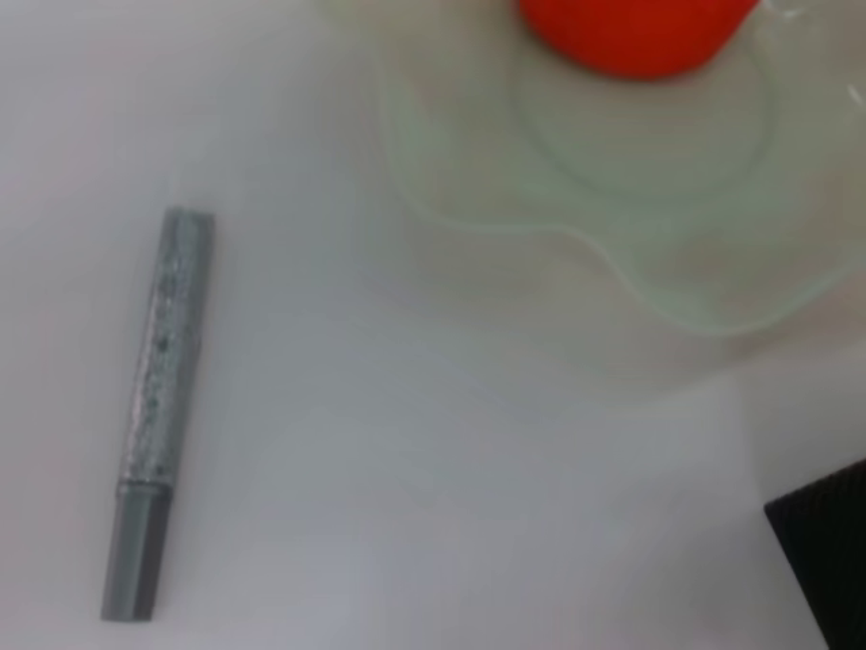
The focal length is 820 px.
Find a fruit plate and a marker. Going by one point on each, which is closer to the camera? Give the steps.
Fruit plate: at (713, 182), depth ≈ 25.8 cm
Marker: at (172, 332), depth ≈ 21.7 cm
Depths: 21.7 < 25.8
Answer: marker
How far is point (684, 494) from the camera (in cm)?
22.2
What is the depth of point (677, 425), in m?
0.229
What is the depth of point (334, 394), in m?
0.223
